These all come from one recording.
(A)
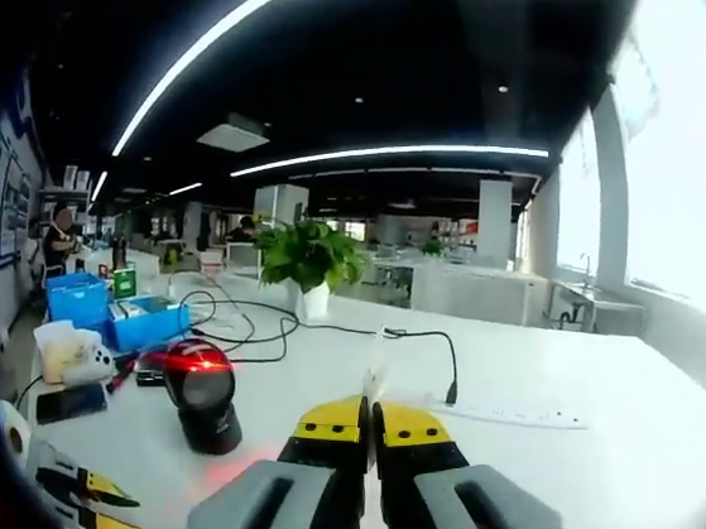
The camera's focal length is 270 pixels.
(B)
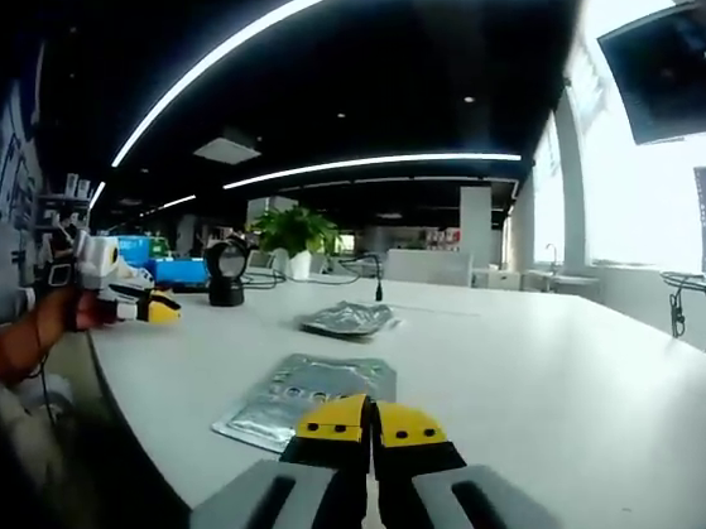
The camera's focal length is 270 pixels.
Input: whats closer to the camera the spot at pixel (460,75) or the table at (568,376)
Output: table at (568,376)
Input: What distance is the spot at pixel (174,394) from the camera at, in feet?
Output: 0.6
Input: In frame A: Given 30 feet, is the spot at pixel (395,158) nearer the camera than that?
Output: yes
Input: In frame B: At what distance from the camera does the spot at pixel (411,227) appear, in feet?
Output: 16.3
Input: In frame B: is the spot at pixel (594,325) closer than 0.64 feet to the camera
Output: no
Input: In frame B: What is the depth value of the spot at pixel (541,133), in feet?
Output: 8.8
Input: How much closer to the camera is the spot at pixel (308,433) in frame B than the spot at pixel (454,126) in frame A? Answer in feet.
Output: 9.6
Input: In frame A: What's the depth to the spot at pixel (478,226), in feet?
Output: 14.8
